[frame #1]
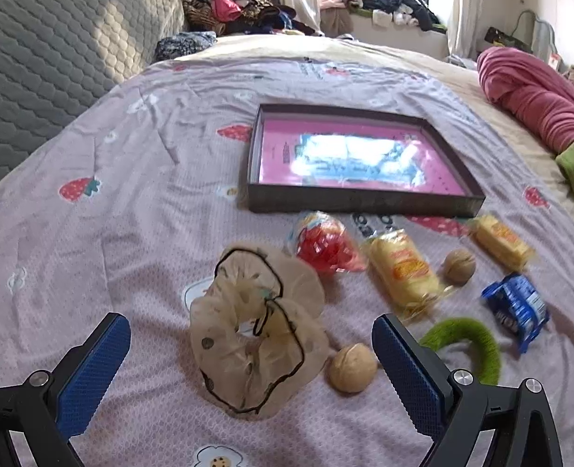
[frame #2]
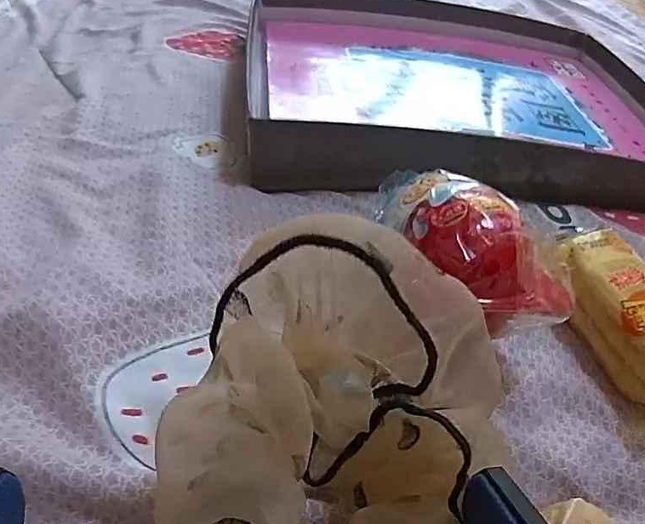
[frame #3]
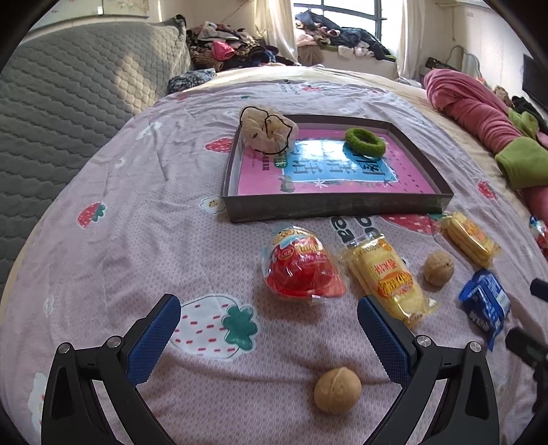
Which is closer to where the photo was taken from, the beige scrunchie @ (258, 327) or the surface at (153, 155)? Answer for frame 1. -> beige scrunchie @ (258, 327)
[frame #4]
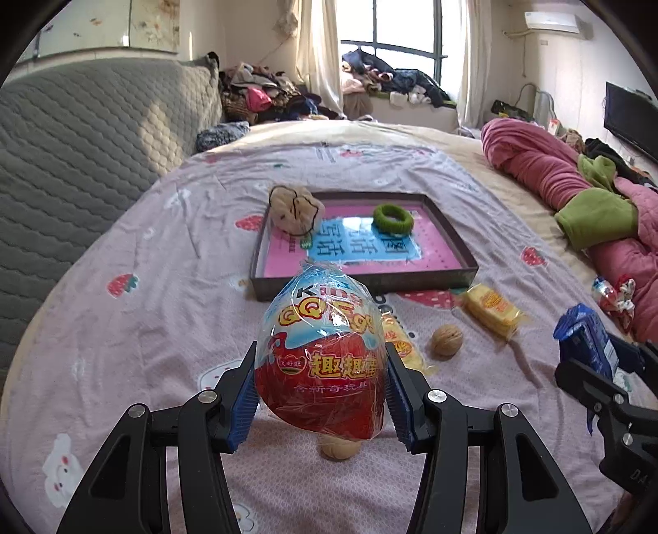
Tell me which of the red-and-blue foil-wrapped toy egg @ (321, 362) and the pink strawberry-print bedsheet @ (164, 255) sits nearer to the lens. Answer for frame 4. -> red-and-blue foil-wrapped toy egg
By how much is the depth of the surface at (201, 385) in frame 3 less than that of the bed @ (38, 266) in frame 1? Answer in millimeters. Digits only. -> 98
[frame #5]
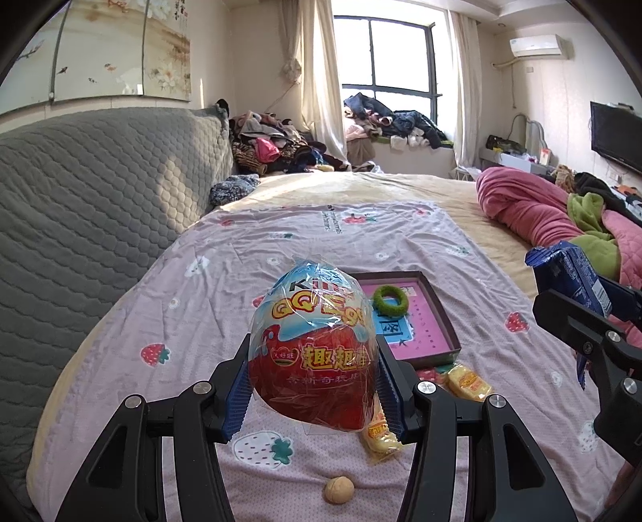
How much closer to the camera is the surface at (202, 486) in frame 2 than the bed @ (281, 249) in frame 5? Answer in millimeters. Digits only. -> 581
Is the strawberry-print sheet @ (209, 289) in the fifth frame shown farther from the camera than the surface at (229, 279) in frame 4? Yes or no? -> Yes
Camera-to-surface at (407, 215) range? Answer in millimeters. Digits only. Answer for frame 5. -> 849
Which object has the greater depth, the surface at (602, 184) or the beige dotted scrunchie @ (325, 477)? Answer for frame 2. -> surface at (602, 184)
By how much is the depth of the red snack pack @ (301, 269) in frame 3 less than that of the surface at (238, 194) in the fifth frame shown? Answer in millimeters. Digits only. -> 1075
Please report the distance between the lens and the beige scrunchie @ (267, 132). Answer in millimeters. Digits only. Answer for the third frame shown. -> 297
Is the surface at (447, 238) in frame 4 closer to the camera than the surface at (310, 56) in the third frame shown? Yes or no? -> Yes
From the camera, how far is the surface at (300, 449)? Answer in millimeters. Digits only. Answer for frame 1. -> 140
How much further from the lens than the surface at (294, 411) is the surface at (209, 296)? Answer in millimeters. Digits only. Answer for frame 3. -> 63
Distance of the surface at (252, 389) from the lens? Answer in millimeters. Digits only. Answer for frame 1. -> 156
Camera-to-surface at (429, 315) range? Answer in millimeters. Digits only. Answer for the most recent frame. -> 442
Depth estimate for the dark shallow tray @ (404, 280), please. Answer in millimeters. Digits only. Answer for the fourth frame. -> 305
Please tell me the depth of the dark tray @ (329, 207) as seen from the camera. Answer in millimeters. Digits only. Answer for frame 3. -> 222
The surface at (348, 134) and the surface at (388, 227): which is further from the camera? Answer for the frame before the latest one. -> surface at (348, 134)
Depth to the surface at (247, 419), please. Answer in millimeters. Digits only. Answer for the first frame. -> 154
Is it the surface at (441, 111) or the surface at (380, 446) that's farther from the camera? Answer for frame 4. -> surface at (441, 111)
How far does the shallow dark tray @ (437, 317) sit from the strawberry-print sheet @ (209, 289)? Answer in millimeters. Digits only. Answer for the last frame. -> 496
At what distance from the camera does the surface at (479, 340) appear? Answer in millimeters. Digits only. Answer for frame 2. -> 115
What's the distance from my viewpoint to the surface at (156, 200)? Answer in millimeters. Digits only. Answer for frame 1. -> 305
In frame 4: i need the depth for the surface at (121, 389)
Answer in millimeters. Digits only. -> 193
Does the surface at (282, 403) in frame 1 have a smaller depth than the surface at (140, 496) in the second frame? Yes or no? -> No
